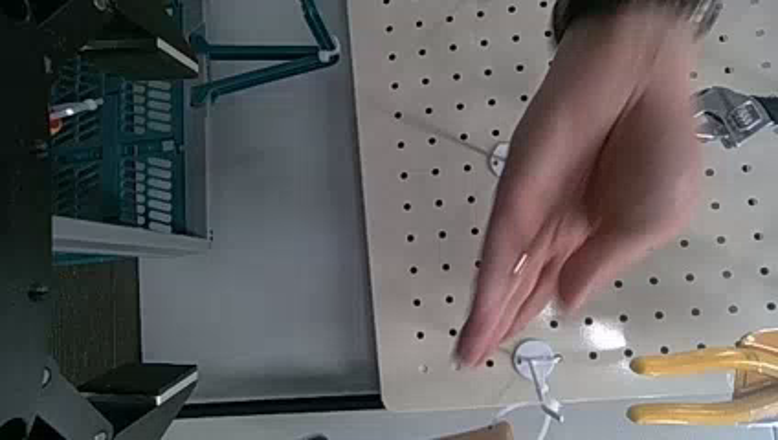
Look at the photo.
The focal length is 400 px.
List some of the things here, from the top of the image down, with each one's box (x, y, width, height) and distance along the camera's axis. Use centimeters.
beige pegboard: [349, 0, 429, 411], 37.0 cm
teal plastic basket: [51, 59, 136, 174], 31.4 cm
silver adjustable wrench: [694, 86, 84, 62], 25.4 cm
white plastic hook: [488, 143, 20, 35], 35.6 cm
yellow handled pliers: [628, 330, 150, 95], 23.8 cm
white plastic hook: [514, 339, 49, 83], 33.6 cm

